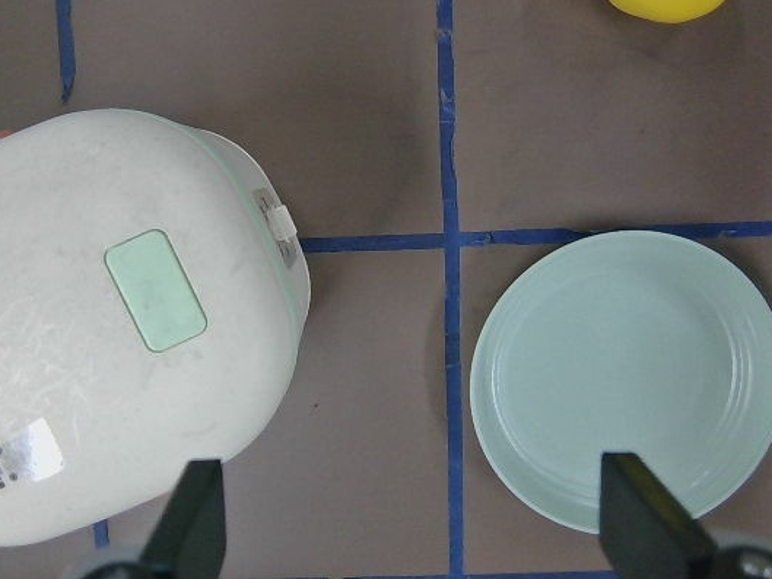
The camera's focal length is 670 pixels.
Work out how far left or right the green button is from the claw. Use a full sentence.
For the fingers to line up with the green button, the hand should shift 9.5 cm left.
tcp to the green button along the approach axis, how far
Use a full sentence.
The green button lies ahead of the gripper tips, along the gripper axis, by 10.6 cm.
Looking through the gripper camera, what's the vertical distance between the gripper's aim line and the green button? Use a full sentence.
In the wrist camera image, the vertical offset of the green button from the gripper's pointing line is 3.5 cm up.
